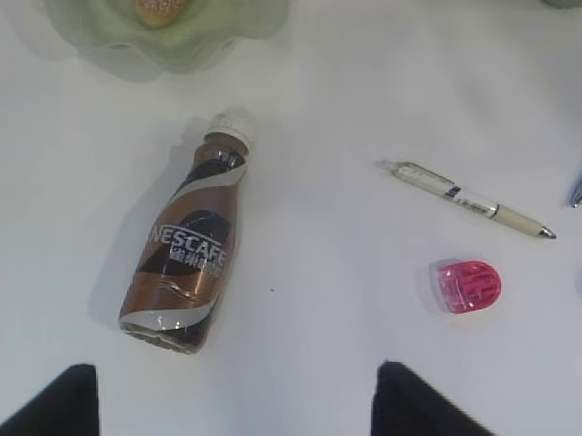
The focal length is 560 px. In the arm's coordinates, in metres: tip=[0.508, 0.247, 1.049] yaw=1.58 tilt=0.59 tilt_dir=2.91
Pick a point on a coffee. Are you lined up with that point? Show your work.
Coffee: pixel (186, 244)
Going straight down, the gripper lands at: (168, 378)
Gap right in the picture ≈ 0.006 m
Gap up in the picture ≈ 0.082 m
Picture right, in the arm's axes = (cos(yaw), sin(yaw)) = (cos(1.58), sin(1.58)) = (-0.009, 1.000)
Picture up, in the arm's axes = (-sin(yaw), cos(yaw)) = (-1.000, -0.009)
Move = gap right · picture right + gap up · picture up = 0.006 · (-0.009, 1.000) + 0.082 · (-1.000, -0.009) = (-0.082, 0.005) m
Goal = tip + move = (0.508, 0.247) + (-0.082, 0.005) = (0.426, 0.252) m
Length of the move = √((-0.082)² + 0.005²) = 0.082 m
Lined up (within 0.02 m)? 0.082 ≥ 0.02, so no
